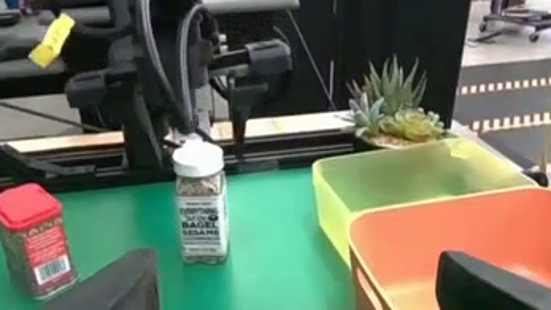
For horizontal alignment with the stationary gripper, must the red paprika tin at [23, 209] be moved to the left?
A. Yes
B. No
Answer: B. No
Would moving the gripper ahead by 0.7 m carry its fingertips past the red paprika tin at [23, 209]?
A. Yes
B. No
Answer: A. Yes
